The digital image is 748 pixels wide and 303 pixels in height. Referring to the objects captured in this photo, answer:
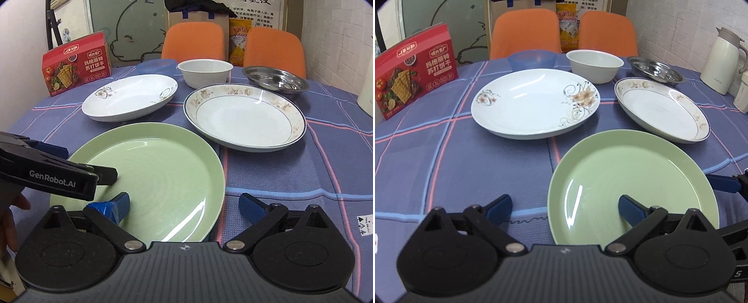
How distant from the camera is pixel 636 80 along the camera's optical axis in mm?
286

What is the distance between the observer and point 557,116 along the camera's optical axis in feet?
0.75

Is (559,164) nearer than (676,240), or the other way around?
(676,240)

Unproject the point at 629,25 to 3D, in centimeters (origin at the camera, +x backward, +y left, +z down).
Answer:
(-75.0, -36.1, -75.6)

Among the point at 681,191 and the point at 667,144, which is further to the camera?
the point at 667,144

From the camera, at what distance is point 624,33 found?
76.9cm

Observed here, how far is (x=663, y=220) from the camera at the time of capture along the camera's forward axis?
0.08 metres

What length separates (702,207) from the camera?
143 mm

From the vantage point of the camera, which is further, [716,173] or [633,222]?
[716,173]

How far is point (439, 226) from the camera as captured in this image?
7.2cm

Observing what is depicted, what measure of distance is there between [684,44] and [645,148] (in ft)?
2.79

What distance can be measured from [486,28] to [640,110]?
1.30 metres

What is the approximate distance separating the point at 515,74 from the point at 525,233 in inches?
9.82

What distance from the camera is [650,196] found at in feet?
0.52

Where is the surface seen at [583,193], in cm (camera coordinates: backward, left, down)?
(-15.8, -1.5, 3.5)

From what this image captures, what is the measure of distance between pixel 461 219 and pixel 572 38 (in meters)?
1.27

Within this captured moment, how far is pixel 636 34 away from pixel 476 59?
126.4cm

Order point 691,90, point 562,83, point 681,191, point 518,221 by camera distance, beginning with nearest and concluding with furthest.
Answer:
point 518,221
point 681,191
point 562,83
point 691,90

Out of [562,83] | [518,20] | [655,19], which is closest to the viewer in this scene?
[562,83]

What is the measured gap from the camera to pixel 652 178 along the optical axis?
0.17m

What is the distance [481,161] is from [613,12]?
1.47 metres

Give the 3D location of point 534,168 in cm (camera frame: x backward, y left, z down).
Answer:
(-17.4, 3.4, 1.4)

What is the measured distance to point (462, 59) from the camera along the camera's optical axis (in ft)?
3.54
